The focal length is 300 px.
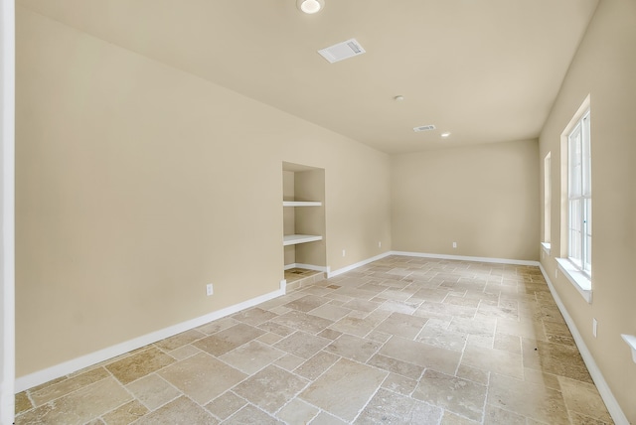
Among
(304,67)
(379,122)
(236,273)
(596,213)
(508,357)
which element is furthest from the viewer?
(379,122)

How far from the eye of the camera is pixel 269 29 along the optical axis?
2.32 meters

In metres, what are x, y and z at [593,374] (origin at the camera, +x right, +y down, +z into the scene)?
(1.95, 1.15, 2.13)

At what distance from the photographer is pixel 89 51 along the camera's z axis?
2369 millimetres

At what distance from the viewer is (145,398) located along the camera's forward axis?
77.8 inches

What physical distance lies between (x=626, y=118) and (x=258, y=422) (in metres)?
2.68

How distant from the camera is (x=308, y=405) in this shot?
6.23ft

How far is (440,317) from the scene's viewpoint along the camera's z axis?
331 cm

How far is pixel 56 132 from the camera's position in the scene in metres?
2.21

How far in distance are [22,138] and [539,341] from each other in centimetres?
443

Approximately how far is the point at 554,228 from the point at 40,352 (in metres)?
5.46

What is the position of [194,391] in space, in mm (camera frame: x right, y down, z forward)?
(-843, 1223, 2049)

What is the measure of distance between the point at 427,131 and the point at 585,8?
3.23 m

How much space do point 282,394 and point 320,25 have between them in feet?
8.73

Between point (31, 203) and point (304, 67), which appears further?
point (304, 67)

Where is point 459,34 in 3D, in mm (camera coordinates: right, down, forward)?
(1126, -1419, 2391)

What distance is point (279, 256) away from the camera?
4.13 m

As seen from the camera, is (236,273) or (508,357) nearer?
(508,357)

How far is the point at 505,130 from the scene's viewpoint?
532cm

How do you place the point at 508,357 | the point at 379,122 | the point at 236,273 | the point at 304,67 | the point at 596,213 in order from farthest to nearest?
the point at 379,122
the point at 236,273
the point at 304,67
the point at 508,357
the point at 596,213

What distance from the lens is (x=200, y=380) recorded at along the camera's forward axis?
2170 mm

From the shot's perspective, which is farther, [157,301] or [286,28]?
[157,301]

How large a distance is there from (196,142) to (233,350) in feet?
6.67
